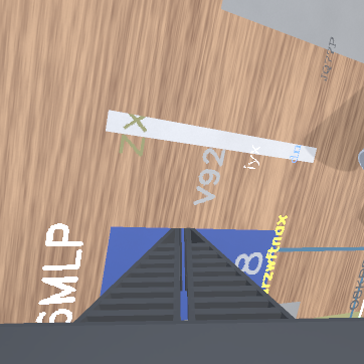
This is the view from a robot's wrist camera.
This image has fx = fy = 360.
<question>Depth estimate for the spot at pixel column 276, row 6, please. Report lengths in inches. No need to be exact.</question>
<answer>7 in</answer>
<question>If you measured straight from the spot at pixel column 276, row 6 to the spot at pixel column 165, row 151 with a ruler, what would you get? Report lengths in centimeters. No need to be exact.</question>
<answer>9 cm</answer>
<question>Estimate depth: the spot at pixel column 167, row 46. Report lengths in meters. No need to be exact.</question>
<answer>0.16 m</answer>
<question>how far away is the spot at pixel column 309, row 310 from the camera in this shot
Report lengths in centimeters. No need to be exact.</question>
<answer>26 cm</answer>
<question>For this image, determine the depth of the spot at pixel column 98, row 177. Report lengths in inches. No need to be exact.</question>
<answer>6 in</answer>
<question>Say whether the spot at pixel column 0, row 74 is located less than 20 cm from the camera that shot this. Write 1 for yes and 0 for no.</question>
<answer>1</answer>
